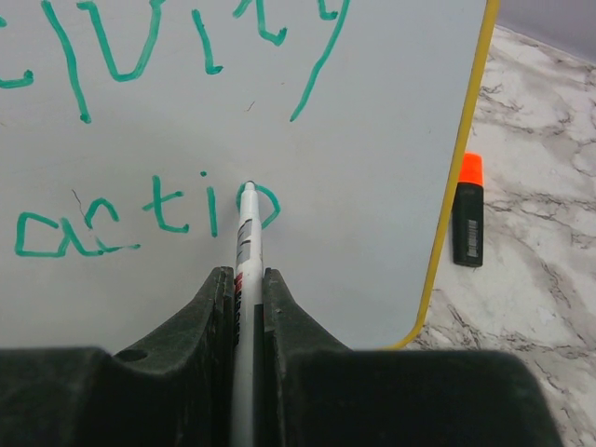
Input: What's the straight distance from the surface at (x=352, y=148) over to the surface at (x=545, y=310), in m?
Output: 0.265
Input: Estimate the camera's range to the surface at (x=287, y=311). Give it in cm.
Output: 10.0
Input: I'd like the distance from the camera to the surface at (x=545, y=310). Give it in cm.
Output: 35.4
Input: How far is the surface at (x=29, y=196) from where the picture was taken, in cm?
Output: 16.5
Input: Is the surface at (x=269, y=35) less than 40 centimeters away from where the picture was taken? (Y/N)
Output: Y
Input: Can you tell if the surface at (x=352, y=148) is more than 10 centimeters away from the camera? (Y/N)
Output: Y
